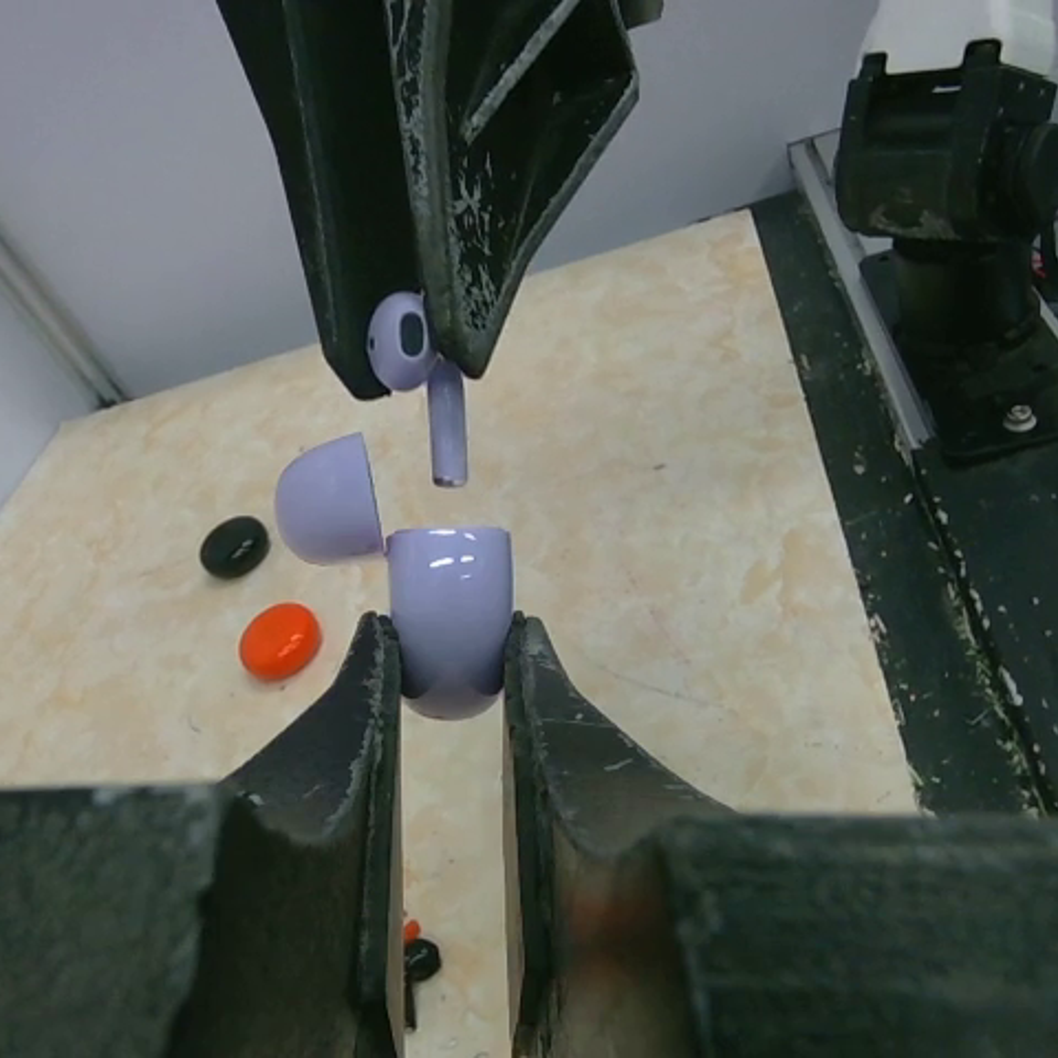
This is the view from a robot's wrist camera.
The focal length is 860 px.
Input: depth of the lavender stemmed earbud
Output: 133mm
Input: Not the pixel distance, the real one: how far is the lavender charging case at column 450, row 618 from the round black disc at column 234, row 545?
Output: 472mm
Input: How far into the scene is the round orange disc at column 278, row 642, counting from the camera?
Output: 488mm
Input: How wide is the round black disc at column 234, row 545, for grasping purposes?
Output: 47mm
